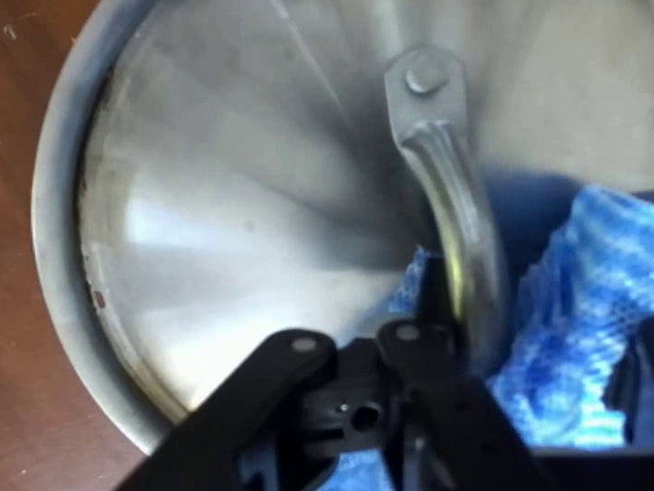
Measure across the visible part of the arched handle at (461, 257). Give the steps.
Actual size ≈ 7.5 cm
Endpoints: (416, 50), (487, 375)
Apparent size = √((487 - 416)² + (375 - 50)²) = 333 px
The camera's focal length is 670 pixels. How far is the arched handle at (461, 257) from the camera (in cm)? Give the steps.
Distance from the camera = focal length · actual size / apparent size = 670 · 7.5 / 333 = 15.1 cm
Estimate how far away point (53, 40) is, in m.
0.221
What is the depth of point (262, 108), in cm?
15.9
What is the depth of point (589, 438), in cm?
13.9
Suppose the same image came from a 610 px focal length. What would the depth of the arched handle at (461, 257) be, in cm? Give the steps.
Distance from the camera = focal length · actual size / apparent size = 610 · 7.5 / 333 = 13.7 cm
